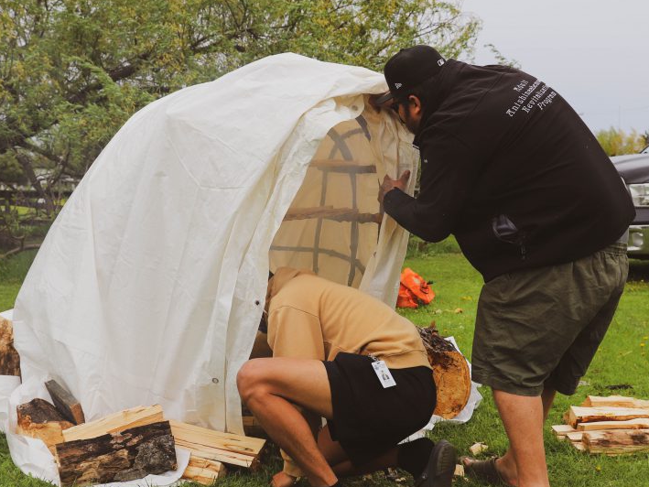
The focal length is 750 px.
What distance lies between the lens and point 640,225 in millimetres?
7908

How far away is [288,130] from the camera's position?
3462mm

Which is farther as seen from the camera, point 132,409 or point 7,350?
point 7,350

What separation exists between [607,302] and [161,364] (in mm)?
2061

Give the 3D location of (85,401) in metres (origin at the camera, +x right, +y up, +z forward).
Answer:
(-1.19, -0.79, 3.68)

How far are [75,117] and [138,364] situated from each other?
21.0ft

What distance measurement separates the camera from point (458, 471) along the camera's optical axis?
11.8 ft

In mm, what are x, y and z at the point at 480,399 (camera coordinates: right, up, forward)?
(953, -956, 4556)

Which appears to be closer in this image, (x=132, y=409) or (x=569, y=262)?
(x=569, y=262)

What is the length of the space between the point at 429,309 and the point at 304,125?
4.20 m

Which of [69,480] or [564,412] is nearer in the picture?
[69,480]

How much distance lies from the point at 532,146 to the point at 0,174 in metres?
8.75

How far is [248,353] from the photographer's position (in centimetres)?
338

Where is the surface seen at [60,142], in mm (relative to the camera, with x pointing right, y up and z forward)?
(-3370, 1292, 9502)

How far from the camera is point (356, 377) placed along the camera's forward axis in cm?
293

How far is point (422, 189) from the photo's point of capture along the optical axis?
10.0ft

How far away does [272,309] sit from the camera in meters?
3.14

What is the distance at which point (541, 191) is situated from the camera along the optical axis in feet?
9.67

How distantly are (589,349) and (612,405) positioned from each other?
115cm

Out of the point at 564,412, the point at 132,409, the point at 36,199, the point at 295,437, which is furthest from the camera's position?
the point at 36,199

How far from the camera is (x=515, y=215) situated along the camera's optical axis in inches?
118

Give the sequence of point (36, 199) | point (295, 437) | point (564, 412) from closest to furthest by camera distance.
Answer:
1. point (295, 437)
2. point (564, 412)
3. point (36, 199)

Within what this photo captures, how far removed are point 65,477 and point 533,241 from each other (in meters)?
2.29
